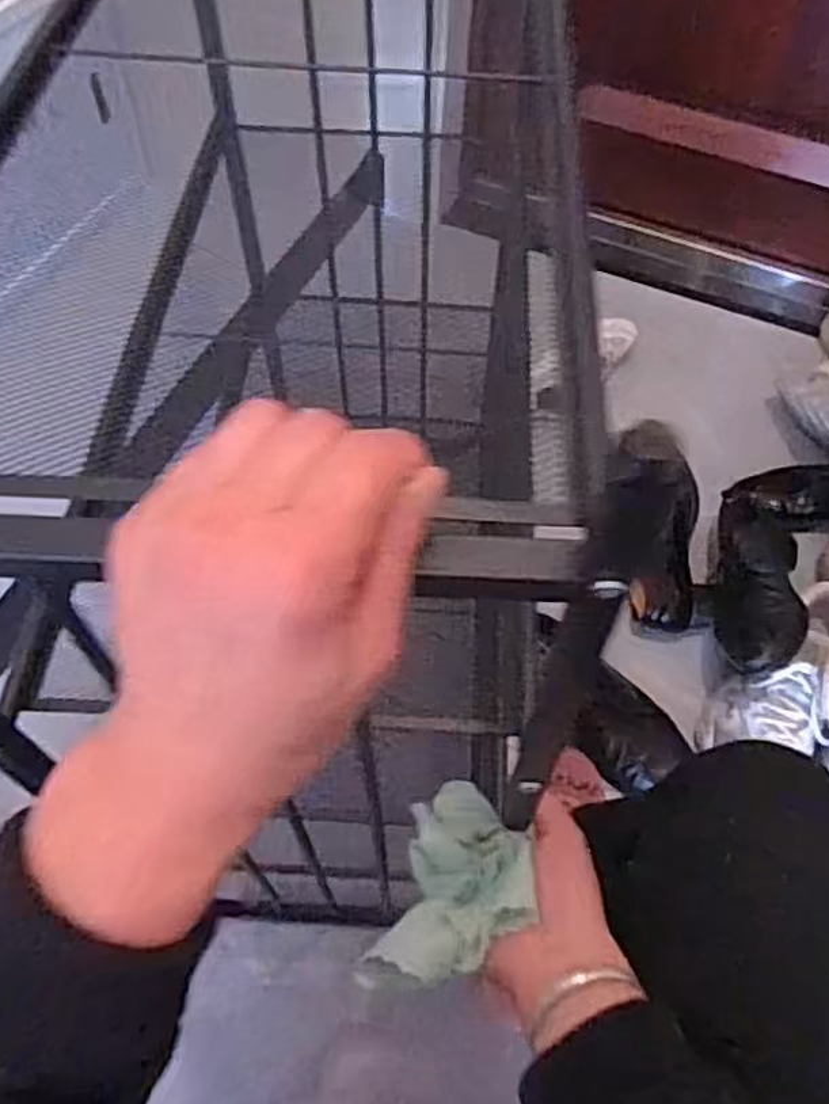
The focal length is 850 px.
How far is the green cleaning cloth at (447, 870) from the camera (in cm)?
46.1
